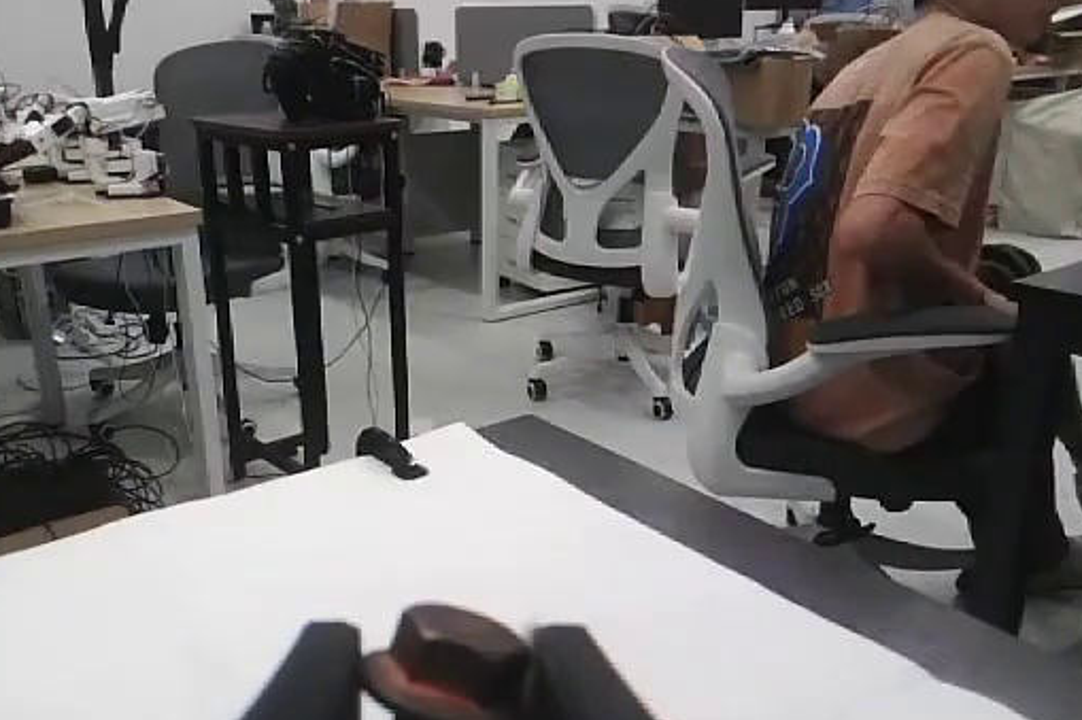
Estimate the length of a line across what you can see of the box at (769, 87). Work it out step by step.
Real size ≈ 18.7 cm
Edges: (769, 56), (769, 130)
Size in the image = 130 − 56 = 74 px
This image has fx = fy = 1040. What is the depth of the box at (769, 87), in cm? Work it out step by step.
Depth = focal length × real size ÷ size in the image = 1040 × 18.7 ÷ 74 = 262.8 cm
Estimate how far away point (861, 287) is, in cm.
133.7
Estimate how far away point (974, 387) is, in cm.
140.3
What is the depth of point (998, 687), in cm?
50.8
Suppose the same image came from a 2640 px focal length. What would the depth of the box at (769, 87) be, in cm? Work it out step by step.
Depth = focal length × real size ÷ size in the image = 2640 × 18.7 ÷ 74 = 667.1 cm
